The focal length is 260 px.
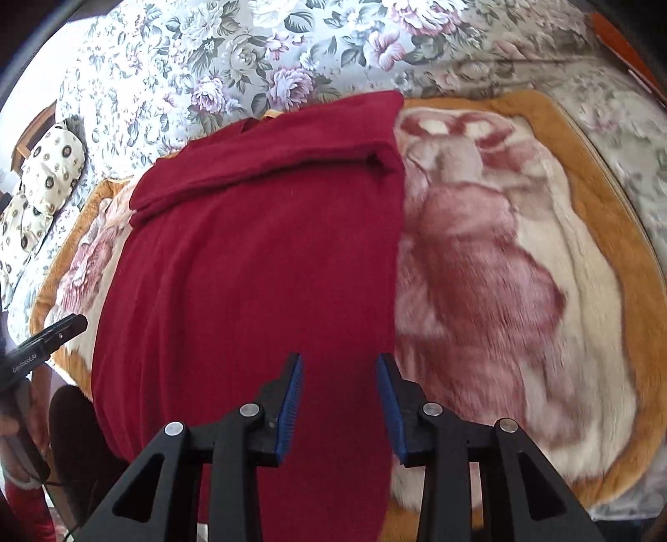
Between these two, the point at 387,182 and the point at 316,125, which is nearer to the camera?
the point at 387,182

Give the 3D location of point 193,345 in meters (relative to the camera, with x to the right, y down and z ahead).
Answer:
(-0.109, 0.040, 0.173)

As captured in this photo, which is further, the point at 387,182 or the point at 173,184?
the point at 173,184

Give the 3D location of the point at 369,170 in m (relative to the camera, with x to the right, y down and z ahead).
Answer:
(0.028, -0.105, 0.199)

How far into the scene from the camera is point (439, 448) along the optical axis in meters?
0.054

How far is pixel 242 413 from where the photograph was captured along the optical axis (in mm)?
69

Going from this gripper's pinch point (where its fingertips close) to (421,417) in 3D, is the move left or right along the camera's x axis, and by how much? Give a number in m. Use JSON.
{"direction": "right", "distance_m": 0.024}

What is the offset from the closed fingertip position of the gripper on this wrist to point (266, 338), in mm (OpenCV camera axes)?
(-47, -7, 32)

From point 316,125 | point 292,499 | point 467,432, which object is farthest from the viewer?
point 316,125

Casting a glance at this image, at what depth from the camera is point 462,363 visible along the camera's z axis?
0.131m

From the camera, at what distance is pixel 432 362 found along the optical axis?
0.448ft

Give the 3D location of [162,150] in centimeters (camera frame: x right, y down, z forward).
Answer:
(-37.2, -30.6, 39.2)

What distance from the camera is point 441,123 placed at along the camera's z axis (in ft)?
0.700

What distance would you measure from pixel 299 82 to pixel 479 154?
0.937 feet

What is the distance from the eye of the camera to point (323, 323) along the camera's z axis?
0.155 meters

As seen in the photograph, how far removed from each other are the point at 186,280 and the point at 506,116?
1.353 ft

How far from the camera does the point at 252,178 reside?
232mm

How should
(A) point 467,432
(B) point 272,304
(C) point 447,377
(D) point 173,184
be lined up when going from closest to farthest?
(A) point 467,432 → (C) point 447,377 → (B) point 272,304 → (D) point 173,184

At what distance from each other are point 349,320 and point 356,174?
127 mm

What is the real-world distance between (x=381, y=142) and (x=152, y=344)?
260 millimetres

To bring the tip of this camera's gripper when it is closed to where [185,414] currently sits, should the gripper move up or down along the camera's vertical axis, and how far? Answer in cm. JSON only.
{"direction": "down", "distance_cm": 5.1}

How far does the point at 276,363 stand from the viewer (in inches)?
6.00

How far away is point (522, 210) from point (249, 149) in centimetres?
27.6

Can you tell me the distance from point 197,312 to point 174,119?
43.5 cm

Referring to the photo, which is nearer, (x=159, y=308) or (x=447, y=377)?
(x=447, y=377)

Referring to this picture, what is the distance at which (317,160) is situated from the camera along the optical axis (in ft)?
0.703

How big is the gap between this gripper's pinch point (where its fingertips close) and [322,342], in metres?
0.024
